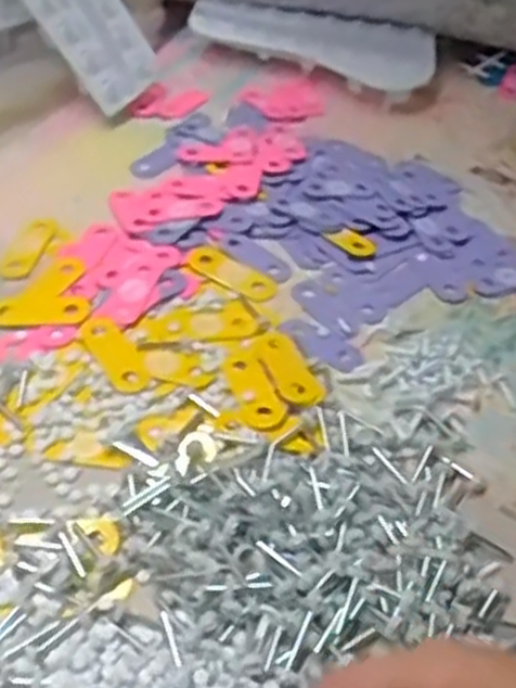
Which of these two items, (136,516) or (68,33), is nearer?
(136,516)

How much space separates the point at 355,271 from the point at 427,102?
276 millimetres

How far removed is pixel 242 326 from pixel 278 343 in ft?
0.09

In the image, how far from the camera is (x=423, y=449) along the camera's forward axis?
49.7cm

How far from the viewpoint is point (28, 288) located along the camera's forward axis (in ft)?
1.85

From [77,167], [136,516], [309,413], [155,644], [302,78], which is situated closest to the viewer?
[155,644]

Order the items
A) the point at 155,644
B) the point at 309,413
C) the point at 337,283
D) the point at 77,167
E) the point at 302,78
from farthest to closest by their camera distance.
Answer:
the point at 302,78 → the point at 77,167 → the point at 337,283 → the point at 309,413 → the point at 155,644

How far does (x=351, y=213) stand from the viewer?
2.082 feet

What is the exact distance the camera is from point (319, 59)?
769mm

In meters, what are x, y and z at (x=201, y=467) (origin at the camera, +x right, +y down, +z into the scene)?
(-0.030, 0.064, 0.459)

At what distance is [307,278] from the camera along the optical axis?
1.959 feet

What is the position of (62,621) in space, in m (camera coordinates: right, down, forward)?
(-0.091, 0.129, 0.413)

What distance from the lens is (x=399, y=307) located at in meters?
0.58

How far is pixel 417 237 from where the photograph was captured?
2.069 feet

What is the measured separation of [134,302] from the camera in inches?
22.00

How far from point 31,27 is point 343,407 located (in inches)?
17.00

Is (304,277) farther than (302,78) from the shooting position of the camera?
No

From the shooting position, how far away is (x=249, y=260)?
0.60m

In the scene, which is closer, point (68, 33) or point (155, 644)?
point (155, 644)

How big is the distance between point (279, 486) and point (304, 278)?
187mm

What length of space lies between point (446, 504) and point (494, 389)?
0.10 meters

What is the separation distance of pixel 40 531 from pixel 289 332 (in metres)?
0.20

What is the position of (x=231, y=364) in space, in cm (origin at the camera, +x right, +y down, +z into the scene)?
(-1.6, 1.2, 53.1)
